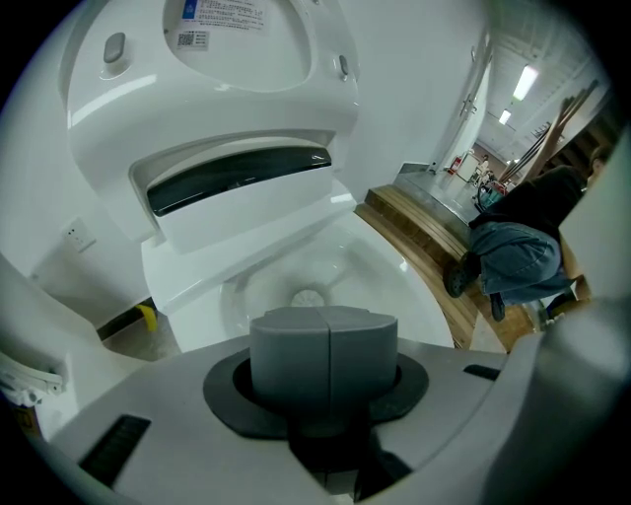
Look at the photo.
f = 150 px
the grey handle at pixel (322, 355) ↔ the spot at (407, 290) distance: 0.26 metres
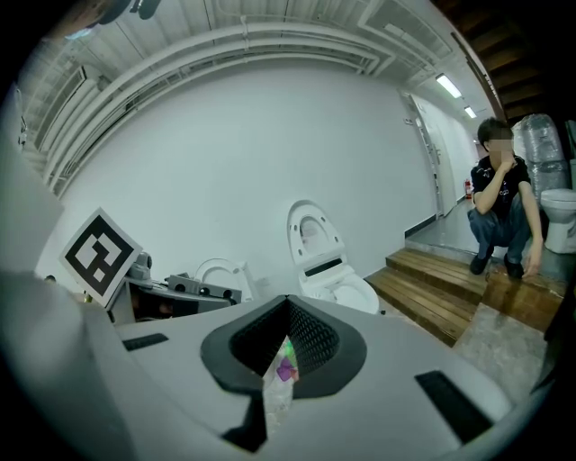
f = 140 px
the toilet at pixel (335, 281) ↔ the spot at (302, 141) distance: 1.17 metres
